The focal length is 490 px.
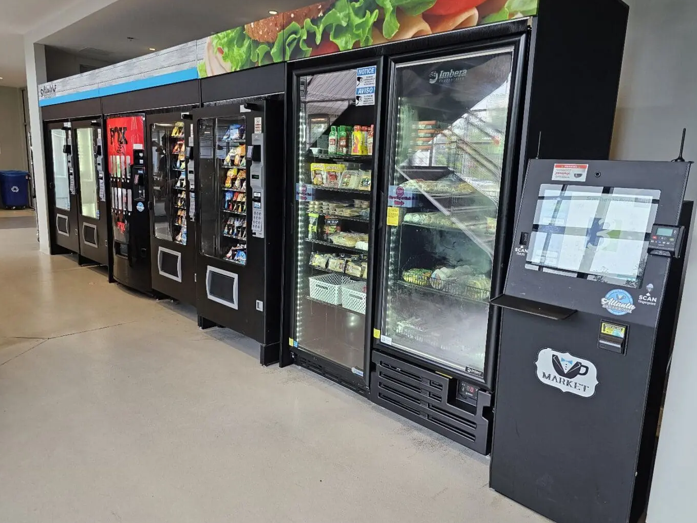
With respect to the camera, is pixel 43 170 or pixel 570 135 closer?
pixel 570 135

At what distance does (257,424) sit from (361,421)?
622mm

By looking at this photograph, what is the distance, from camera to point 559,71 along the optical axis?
2336mm

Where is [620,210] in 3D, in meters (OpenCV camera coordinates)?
(1.05, -0.20, 1.87)

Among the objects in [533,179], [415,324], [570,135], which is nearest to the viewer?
[533,179]

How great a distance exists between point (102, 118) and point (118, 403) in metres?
3.96

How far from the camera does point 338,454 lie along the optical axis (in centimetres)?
261

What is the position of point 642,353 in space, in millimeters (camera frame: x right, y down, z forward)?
(1097, 344, 1815)

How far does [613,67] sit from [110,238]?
544 centimetres

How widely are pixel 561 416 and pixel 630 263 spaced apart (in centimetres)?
70

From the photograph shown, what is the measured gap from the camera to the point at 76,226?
22.3 ft

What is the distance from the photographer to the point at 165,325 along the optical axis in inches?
178

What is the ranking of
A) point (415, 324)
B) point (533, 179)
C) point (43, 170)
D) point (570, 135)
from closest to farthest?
point (533, 179) < point (570, 135) < point (415, 324) < point (43, 170)

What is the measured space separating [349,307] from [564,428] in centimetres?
171

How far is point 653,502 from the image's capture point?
1974 millimetres

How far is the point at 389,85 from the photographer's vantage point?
277 centimetres

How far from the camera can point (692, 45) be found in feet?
9.26

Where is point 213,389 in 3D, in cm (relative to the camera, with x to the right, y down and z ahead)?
(-91, 87, 330)

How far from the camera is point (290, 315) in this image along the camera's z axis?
11.9 ft

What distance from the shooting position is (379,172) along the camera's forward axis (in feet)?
9.44

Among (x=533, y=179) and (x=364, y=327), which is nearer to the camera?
(x=533, y=179)

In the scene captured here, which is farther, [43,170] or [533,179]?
[43,170]

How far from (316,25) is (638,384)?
268cm
